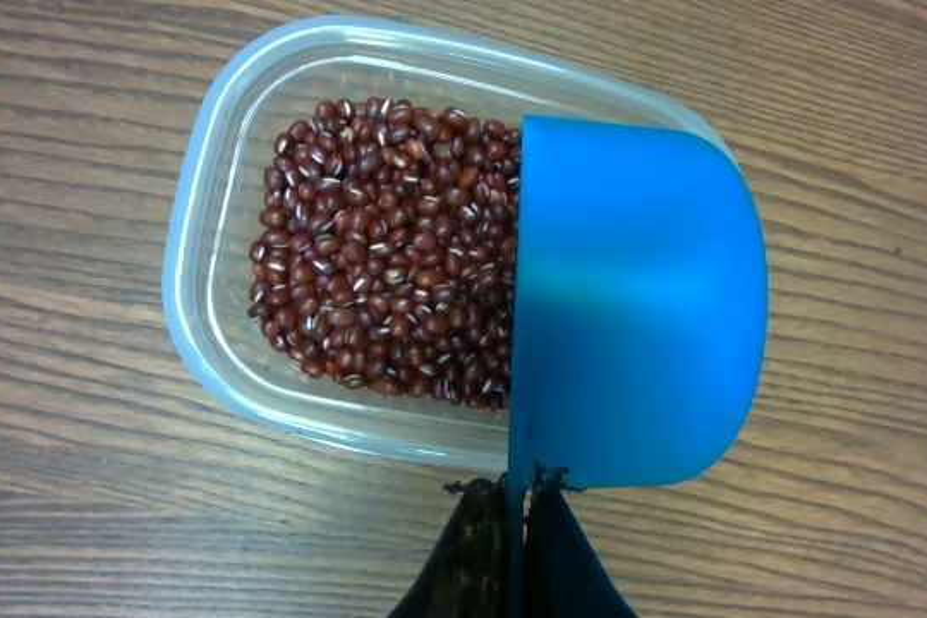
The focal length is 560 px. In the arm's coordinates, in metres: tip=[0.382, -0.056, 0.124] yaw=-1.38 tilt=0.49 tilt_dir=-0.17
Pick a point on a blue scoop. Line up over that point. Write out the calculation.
Blue scoop: at (641, 316)
Where the gripper would land: (484, 432)
Error right in the picture ≈ 0.028 m
Error up in the picture ≈ 0.033 m
Picture right, in the arm's axes = (cos(yaw), sin(yaw)) = (cos(-1.38), sin(-1.38)) = (0.190, -0.982)
Picture up, in the arm's axes = (-sin(yaw), cos(yaw)) = (0.982, 0.190)
Move = error right × picture right + error up × picture up = 0.028 × (0.190, -0.982) + 0.033 × (0.982, 0.190) = (0.038, -0.021) m
New position = tip + move = (0.382, -0.056) + (0.038, -0.021) = (0.420, -0.077) m
Distance to move = √(0.038² + (-0.021)²) = 0.043 m
Lined up already (within 0.02 m)? 0.043 ≥ 0.02, so no
